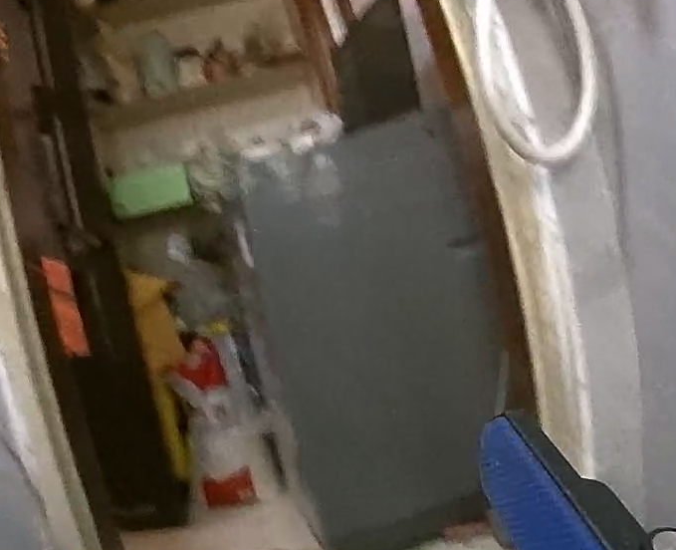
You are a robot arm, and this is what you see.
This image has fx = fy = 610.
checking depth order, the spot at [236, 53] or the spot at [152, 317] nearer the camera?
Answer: the spot at [152, 317]
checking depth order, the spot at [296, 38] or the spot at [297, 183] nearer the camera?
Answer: the spot at [297, 183]
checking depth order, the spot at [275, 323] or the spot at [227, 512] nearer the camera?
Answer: the spot at [275, 323]
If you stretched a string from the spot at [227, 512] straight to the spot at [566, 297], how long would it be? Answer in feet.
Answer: about 3.8 feet
